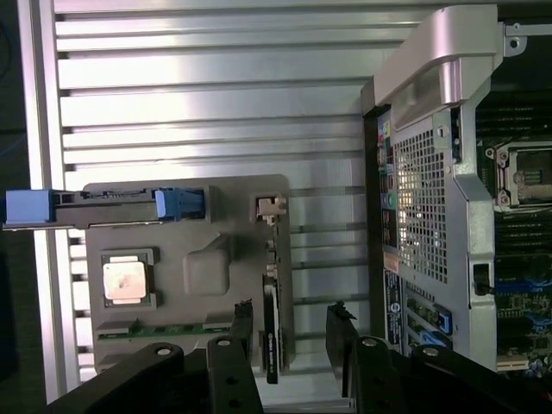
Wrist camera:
Q1. Order the surface at x=492, y=35 and the gpu located at x=272, y=331 by distance to the camera: which is closest? Answer in a sentence.
A1. The surface at x=492, y=35 is closer to the camera.

Q2. From the camera's point of view, which is nearer: the surface at x=54, y=219 or the surface at x=369, y=16? Tell me briefly.
A2. Should be the surface at x=54, y=219.

Q3. Does the surface at x=424, y=202 appear deeper in the image than the surface at x=340, y=156? Write 1 for yes and 0 for no.
A3. 0

Q4. Determine whether the surface at x=447, y=298 is located at a distance greater than 100mm from the camera. Write 1 for yes and 0 for no.
A4. 1

Q5. Compute the norm of the vector from the surface at x=447, y=298 to the surface at x=329, y=117. Answer in mm. Tell me briefly.
A5. Looks like 221mm.

Q6. distance from camera to the surface at x=329, y=117 (mm)? Tell me briefly.
A6. 370mm.

Q7. Distance between the surface at x=424, y=202 and the gpu located at x=272, y=331 please
Answer in mm. Tell me briefly.
A7. Around 165mm, point to point.

